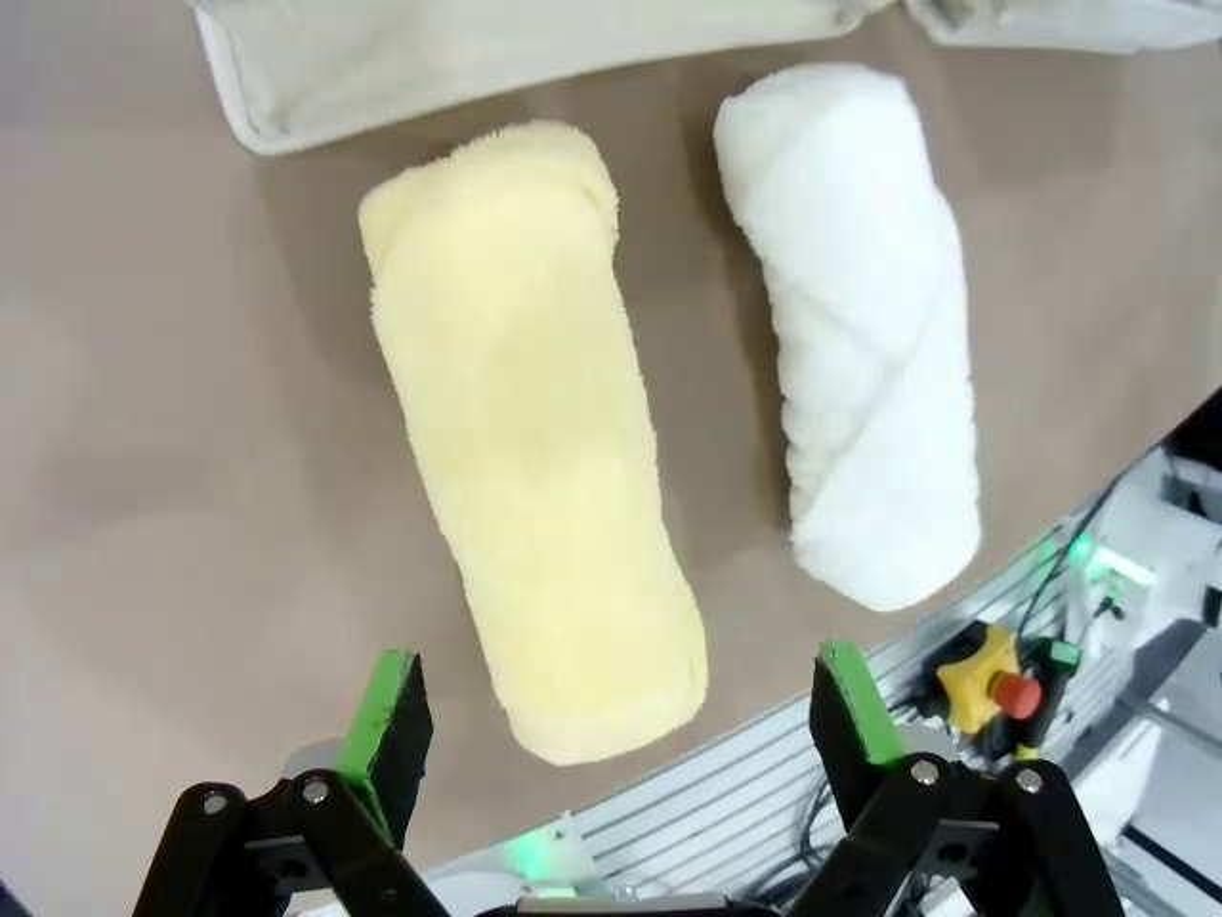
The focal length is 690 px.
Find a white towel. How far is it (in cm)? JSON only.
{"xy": [860, 325], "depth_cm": 22.7}
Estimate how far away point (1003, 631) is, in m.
0.57
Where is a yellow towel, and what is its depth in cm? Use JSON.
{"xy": [526, 419], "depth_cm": 19.5}
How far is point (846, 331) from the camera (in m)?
0.23
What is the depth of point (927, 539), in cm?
25.5
